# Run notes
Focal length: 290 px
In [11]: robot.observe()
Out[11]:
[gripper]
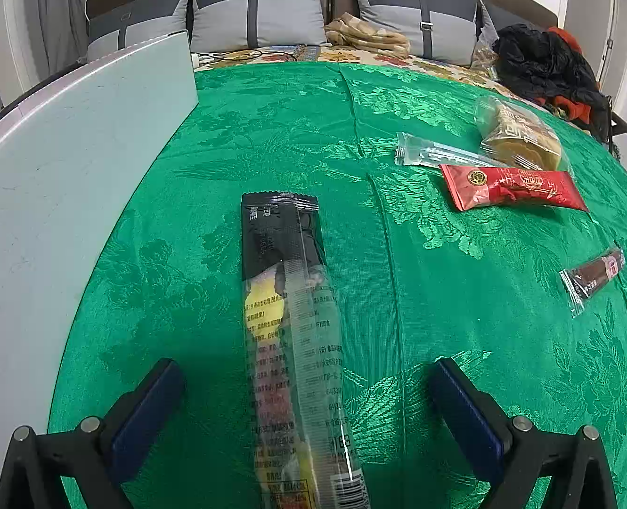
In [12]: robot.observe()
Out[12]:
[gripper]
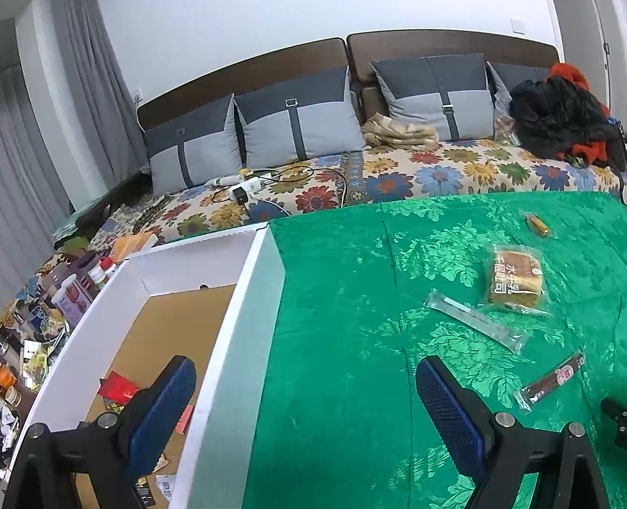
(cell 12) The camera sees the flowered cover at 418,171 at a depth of 917 mm.
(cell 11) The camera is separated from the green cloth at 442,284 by 136 mm.
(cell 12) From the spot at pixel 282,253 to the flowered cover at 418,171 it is 625 mm.
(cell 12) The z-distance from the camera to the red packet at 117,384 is 292 mm.
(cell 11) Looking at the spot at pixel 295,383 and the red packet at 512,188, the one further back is the red packet at 512,188.
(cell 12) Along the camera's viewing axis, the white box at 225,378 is 241 mm out.
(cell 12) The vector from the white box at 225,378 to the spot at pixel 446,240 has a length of 410 mm.
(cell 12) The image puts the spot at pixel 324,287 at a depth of 441 mm.
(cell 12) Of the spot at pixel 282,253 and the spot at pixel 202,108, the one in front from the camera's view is the spot at pixel 282,253.
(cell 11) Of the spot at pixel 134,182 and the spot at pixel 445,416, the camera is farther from the spot at pixel 134,182.
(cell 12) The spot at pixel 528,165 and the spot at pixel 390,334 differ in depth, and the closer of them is the spot at pixel 390,334.
